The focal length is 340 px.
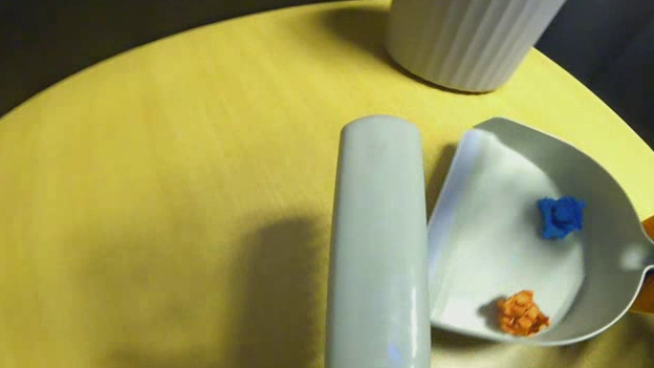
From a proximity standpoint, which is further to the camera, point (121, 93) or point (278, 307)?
point (121, 93)

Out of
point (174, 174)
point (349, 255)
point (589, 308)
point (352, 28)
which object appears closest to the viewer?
point (349, 255)

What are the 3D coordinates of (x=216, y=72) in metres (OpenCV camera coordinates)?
(-0.131, -0.148, 0.359)

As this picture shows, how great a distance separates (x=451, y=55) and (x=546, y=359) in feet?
1.08

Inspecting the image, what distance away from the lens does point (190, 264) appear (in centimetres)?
22.6

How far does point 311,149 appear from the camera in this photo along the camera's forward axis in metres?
0.28

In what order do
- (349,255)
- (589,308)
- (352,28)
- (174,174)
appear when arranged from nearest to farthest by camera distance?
(349,255) → (589,308) → (174,174) → (352,28)

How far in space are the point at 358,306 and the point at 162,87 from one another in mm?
355

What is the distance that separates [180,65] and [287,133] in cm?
20.7

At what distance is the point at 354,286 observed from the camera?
0.12 meters

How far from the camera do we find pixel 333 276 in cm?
12.3

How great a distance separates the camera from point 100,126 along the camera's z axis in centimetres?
30.5

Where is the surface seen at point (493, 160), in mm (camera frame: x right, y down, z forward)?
(144, -26, 268)

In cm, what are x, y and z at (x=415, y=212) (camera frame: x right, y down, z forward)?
(3.6, 1.3, 13.4)

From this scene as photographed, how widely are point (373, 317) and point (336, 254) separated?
0.103ft

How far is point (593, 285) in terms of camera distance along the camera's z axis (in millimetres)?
195

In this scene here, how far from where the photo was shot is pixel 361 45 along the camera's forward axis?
0.41 metres

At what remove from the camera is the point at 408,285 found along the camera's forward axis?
115 millimetres

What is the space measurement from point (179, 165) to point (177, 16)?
292mm

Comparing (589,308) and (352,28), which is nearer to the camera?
(589,308)

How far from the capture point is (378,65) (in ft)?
1.24

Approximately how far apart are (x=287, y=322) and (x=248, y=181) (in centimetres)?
12.7

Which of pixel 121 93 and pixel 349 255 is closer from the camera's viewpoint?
pixel 349 255
